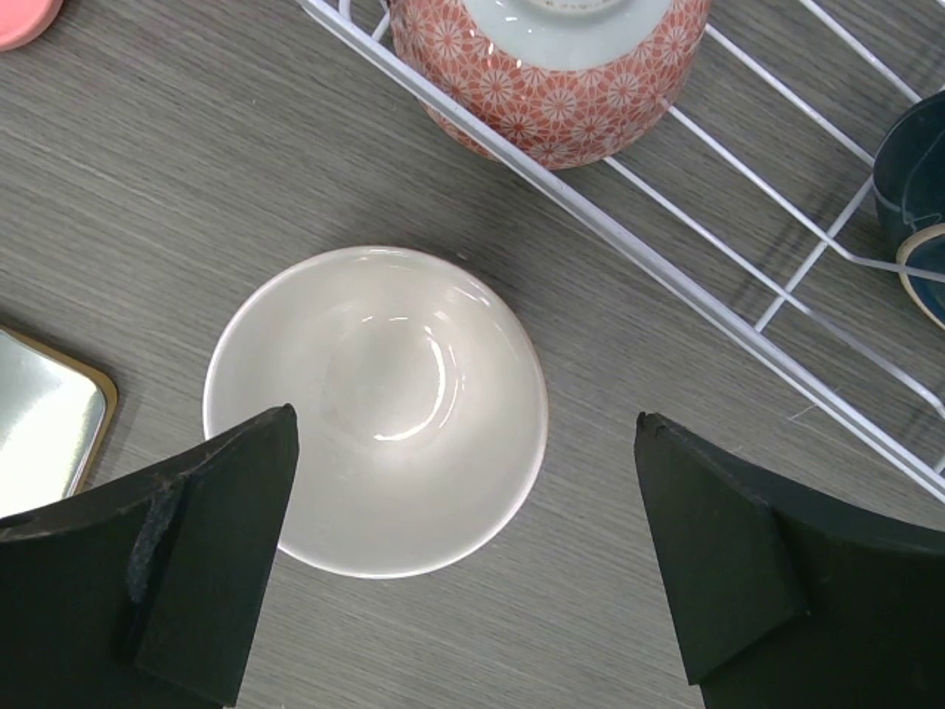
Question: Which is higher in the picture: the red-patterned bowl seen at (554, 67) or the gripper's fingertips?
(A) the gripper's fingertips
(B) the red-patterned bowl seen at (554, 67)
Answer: B

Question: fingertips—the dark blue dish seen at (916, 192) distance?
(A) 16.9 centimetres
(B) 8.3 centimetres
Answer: A

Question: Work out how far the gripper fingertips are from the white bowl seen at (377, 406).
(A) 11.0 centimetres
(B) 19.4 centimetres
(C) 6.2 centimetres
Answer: A

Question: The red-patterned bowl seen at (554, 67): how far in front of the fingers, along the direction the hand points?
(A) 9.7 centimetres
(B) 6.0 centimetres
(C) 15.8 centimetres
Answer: A

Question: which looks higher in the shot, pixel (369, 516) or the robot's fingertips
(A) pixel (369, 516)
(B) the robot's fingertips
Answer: B

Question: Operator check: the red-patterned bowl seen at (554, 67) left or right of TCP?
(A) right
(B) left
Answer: A

